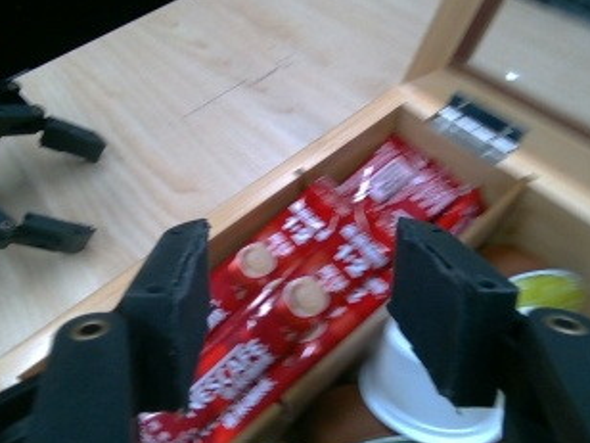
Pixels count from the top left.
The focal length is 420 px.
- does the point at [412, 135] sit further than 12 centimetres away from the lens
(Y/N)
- Y.
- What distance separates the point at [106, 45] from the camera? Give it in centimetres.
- 37.5 centimetres.
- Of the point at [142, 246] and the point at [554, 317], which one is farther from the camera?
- The point at [142, 246].
